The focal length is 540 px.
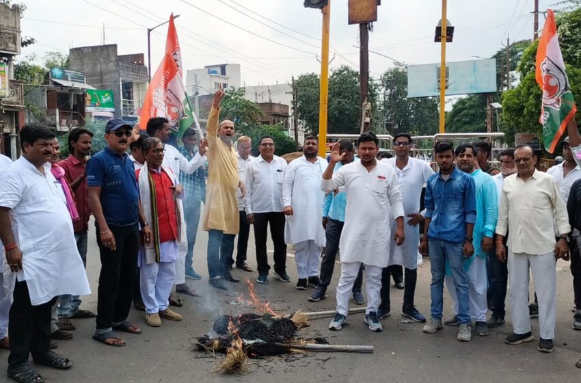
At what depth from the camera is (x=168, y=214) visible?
18.6 ft

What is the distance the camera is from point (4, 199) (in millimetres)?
3912

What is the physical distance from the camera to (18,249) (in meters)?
3.99

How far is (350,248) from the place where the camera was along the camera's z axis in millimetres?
5512

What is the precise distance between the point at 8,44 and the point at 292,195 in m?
25.7

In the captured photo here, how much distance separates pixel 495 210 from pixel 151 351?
3.55m

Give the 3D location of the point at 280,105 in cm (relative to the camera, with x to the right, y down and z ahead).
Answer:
(-107, -926, 5866)

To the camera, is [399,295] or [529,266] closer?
[529,266]

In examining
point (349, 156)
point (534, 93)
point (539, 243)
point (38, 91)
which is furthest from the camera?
point (38, 91)

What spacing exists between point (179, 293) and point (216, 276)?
578mm

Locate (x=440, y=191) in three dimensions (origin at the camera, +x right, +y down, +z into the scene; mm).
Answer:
(1495, 3, 5418)

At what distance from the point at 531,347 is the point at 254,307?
2.84 meters

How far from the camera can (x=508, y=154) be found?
609 centimetres

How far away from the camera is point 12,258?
3943 mm

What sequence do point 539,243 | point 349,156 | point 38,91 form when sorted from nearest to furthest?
point 539,243, point 349,156, point 38,91

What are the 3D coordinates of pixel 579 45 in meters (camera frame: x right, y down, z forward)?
(10.13, -5.11, 19.02)

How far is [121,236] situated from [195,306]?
1.67 m

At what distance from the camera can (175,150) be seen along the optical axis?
686 centimetres

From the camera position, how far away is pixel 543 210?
496cm

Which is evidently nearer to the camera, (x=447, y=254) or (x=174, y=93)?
(x=447, y=254)

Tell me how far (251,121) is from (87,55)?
716 inches

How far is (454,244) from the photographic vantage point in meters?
5.29

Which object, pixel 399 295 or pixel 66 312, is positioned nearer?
pixel 66 312
